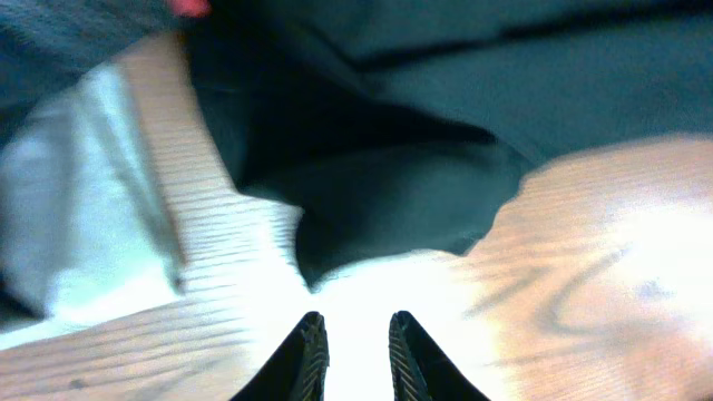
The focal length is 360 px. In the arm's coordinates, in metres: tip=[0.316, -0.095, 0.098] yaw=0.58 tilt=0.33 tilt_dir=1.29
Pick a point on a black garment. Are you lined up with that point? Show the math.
Black garment: at (387, 105)
Spot straight below the gripper: (305, 216)
Gap right in the picture ~ 0.046 m
Gap up in the picture ~ 0.059 m
Picture right, in the arm's axes = (cos(yaw), sin(yaw)) = (cos(0.58), sin(0.58)) = (0.836, 0.548)
Picture up, in the arm's axes = (-sin(yaw), cos(yaw)) = (-0.548, 0.836)
Move = gap right * picture right + gap up * picture up = 0.046 * (0.836, 0.548) + 0.059 * (-0.548, 0.836) = (0.006, 0.075) m
Target = tip + move = (0.316, -0.095) + (0.006, 0.075) = (0.322, -0.020) m
Distance to move = sqrt(0.006**2 + 0.075**2) = 0.075 m
Lined up (within 0.02 m)? 0.075 >= 0.02, so no
